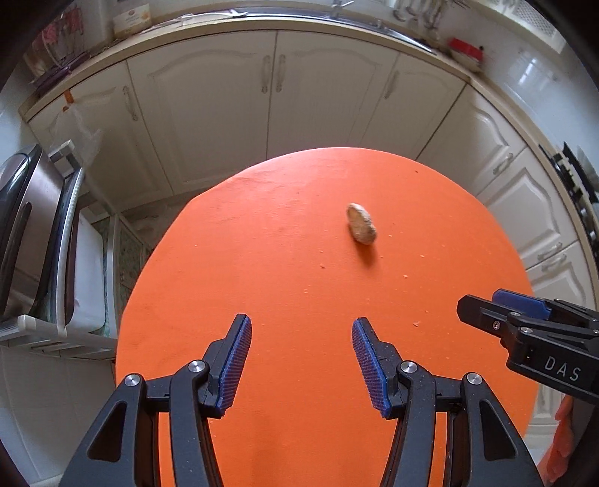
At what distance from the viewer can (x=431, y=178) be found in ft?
0.984

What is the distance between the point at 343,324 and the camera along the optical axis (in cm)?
21.7

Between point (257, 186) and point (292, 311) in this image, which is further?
point (257, 186)

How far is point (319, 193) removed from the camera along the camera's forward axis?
273 millimetres

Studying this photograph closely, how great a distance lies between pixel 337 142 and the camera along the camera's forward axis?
1.002 m

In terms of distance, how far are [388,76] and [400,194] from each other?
0.766 metres

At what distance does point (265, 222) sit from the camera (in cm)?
24.8

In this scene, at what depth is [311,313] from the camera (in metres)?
0.218

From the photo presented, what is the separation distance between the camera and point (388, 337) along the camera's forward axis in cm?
22.0

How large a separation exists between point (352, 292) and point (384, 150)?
1158mm

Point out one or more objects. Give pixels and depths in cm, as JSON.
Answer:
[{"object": "orange table", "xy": [299, 285], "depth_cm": 22.9}]

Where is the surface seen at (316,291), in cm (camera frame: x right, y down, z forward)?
(1.6, 2.8, 23.0)

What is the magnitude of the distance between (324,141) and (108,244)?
3.278 feet

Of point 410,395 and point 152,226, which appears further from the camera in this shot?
point 152,226

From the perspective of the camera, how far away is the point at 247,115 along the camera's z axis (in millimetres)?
744

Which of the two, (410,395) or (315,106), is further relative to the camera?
(315,106)

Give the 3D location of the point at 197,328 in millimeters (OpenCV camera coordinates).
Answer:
(-91, 58, 187)

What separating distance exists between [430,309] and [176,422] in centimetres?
27.3
